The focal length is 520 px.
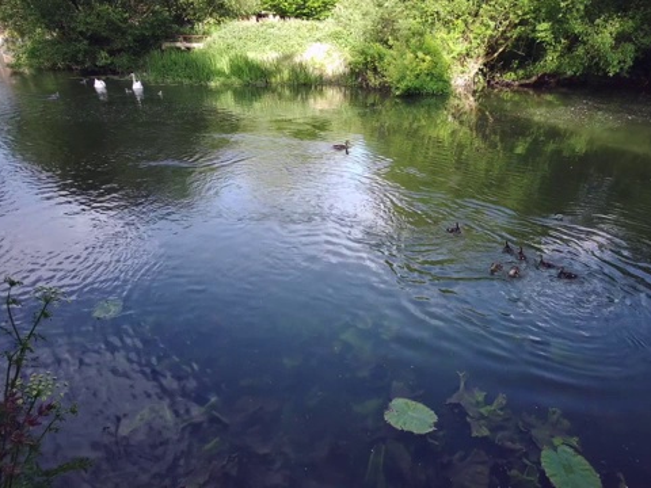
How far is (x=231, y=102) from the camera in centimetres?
2518

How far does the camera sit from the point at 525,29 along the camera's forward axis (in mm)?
27499

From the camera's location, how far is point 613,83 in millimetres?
29996

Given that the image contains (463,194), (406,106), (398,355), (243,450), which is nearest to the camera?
(243,450)

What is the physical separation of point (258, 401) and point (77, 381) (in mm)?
2388

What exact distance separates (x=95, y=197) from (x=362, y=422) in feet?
32.2

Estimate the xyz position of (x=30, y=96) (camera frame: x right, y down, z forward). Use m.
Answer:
(-13.92, -6.98, 25.94)

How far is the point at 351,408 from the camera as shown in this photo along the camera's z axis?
20.8ft

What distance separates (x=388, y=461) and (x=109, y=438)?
123 inches

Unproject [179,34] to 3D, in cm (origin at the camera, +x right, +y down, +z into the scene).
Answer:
(-977, -1416, 3611)

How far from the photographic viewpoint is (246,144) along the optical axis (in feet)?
57.5

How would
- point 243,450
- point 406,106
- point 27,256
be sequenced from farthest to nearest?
point 406,106 → point 27,256 → point 243,450

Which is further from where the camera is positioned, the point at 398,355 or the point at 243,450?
the point at 398,355

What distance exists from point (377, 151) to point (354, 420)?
39.1 feet

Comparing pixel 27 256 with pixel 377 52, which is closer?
pixel 27 256

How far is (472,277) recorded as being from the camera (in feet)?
29.5

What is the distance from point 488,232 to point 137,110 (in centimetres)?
1777

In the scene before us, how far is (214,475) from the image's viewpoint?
18.0 feet

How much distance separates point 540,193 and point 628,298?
17.9ft

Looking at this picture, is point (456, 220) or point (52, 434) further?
point (456, 220)

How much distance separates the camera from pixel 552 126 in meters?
20.6

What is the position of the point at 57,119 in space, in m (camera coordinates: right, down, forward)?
(-10.47, -4.88, 21.41)

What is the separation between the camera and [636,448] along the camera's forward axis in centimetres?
555
